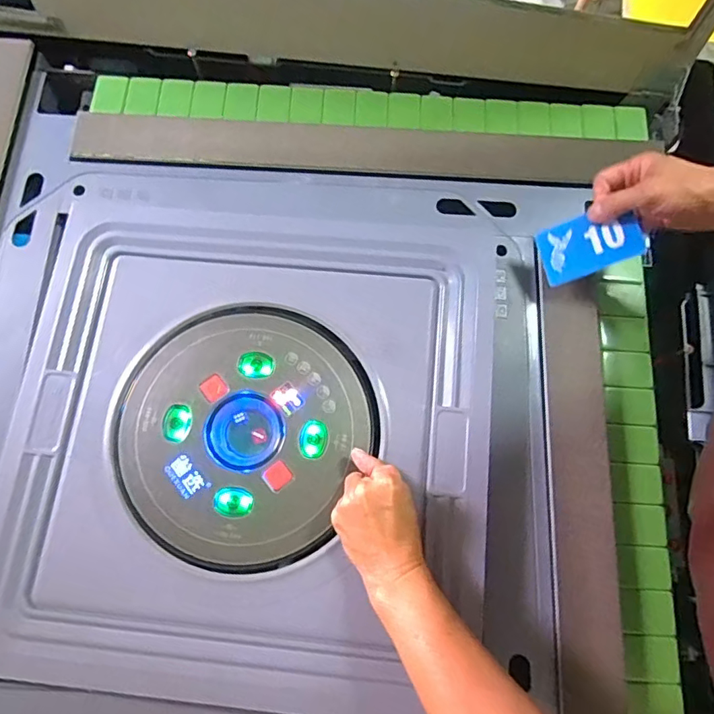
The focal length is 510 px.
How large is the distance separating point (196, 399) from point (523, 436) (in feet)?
1.031

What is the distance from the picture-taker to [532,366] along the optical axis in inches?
19.79

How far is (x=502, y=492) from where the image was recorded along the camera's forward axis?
494 millimetres

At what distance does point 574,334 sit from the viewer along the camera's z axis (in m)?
0.515

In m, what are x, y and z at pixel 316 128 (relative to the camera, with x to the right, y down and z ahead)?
(-0.042, -0.241, 0.537)

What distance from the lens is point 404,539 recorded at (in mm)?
401

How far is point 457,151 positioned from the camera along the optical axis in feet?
1.777

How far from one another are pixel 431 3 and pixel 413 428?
0.436 m

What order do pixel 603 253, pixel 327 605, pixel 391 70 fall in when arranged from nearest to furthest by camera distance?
1. pixel 327 605
2. pixel 603 253
3. pixel 391 70

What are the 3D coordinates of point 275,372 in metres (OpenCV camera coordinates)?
(-0.078, 0.014, 0.483)

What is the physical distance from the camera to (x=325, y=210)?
52.4 cm

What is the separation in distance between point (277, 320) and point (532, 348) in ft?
0.833

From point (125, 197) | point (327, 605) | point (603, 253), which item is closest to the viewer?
point (327, 605)

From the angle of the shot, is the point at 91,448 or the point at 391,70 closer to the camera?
the point at 91,448

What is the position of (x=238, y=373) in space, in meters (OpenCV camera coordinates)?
(-0.112, 0.016, 0.480)

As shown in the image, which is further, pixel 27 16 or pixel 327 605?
pixel 27 16

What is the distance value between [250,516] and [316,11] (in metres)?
0.524

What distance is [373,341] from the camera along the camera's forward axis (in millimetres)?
487

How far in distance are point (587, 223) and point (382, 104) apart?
278mm

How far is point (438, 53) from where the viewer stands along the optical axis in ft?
1.890

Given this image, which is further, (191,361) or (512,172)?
(512,172)

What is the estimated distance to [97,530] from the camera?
1.452 ft

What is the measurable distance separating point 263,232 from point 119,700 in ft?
1.398
